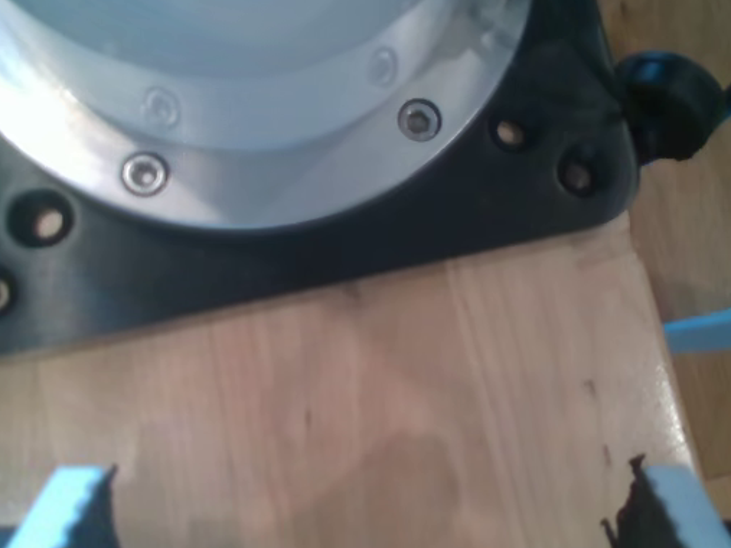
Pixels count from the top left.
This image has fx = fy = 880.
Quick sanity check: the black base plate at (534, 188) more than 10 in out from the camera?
No
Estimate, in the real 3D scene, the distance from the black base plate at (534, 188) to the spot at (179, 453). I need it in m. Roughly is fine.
About 0.09 m
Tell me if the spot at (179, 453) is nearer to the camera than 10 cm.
No
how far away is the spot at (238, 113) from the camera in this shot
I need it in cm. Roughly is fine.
About 12 cm
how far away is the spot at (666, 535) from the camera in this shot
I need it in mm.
About 111 mm
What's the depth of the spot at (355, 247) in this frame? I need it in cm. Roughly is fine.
About 17 cm
